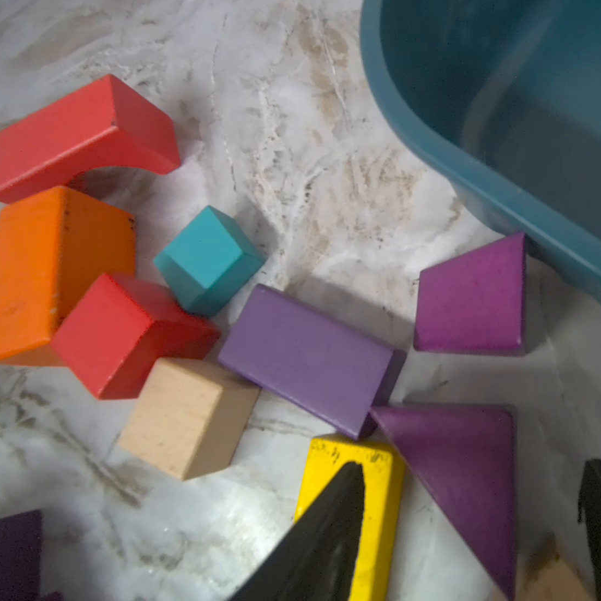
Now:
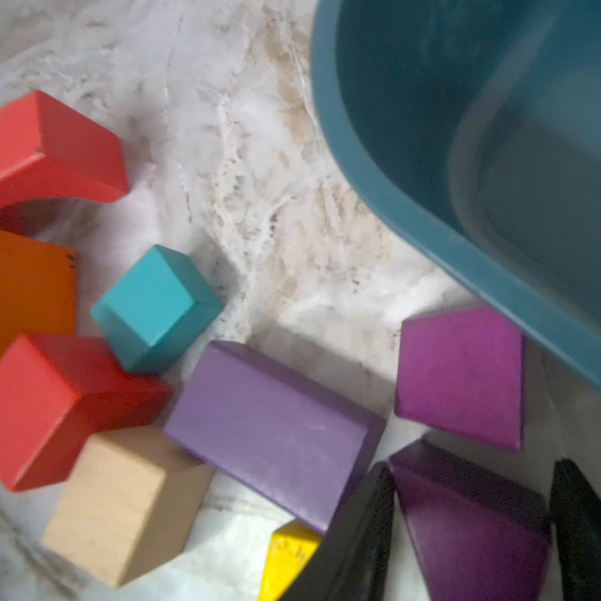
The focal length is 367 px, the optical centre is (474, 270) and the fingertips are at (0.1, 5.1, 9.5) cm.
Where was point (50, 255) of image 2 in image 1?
[116, 216]
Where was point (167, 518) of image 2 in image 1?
[221, 430]
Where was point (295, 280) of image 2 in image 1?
[327, 238]
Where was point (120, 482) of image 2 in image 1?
[184, 395]
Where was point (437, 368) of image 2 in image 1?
[450, 300]
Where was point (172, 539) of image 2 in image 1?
[223, 450]
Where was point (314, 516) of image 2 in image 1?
[346, 424]
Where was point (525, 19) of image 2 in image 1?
[528, 15]
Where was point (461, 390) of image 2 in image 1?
[472, 311]
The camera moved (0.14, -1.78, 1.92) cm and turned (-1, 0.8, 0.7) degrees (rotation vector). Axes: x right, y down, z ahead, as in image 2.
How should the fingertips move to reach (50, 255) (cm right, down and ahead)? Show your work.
In image 1: (116, 216)
Lens distortion: small
Corrected for the turn = (116, 216) rotated by (1, -0.8, -0.7) degrees = (104, 213)
Shift in x = 104 - 50 = 54 px
Pixels from centre = 104 - 474 = -370 px
Depth = (focal length * move right - pixels from centre * move ahead) / shift = (367 * 0.14 - (-370) * 1.92) / 54 = (51.38 - (-710.4)) / 54 = 761.78 / 54 = 14.1 cm
Right of the camera = (x - centre x) * depth / focal length = (50 - 474) * 14.1 / 367 = -16.3 cm
Down from the camera = (y - centre y) * depth / focal length = (255 - 270) * 14.1 / 367 = -0.6 cm
Offset = (right, down, depth) - fingertips = (-16.3, -0.6, 14.1) - (0.1, 5.1, 9.5) = (-16.4, -5.7, 4.6) cm
If I closed now, would that point be between the fingertips? no
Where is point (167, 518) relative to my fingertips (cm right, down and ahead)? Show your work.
In image 1: (221, 430)
Lens distortion: small
Corrected for the turn = (221, 430) rotated by (1, -0.8, -0.7) degrees = (217, 427)
Shift in y = 427 - 518 = -91 px
Pixels from centre = 427 - 270 = 157 px
Depth = (focal length * move down - pixels from centre * move ahead) / shift = (367 * (-1.78) - 157 * 1.92) / (-91) = (-653.26 - 301.44) / (-91) = -954.7 / (-91) = 10.5 cm
Right of the camera: about -8.8 cm
Down from the camera: about 6.6 cm
Offset = (right, down, depth) - fingertips = (-8.8, 6.6, 10.5) - (0.1, 5.1, 9.5) = (-8.9, 1.5, 1.0) cm
If I closed now, would that point be between the fingertips? no
